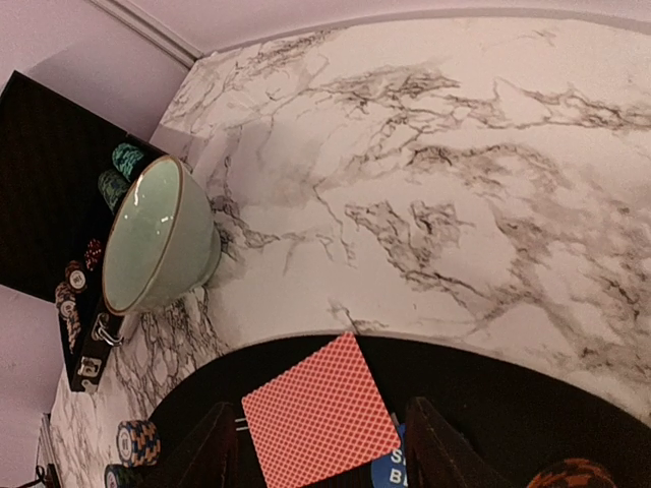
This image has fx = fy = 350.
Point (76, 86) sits 17 inches from the camera.
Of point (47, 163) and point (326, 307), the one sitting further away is point (47, 163).
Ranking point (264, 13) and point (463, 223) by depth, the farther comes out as point (264, 13).
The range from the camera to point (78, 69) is 16 inches.
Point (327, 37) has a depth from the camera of 11 inches.
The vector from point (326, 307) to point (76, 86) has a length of 21 inches.
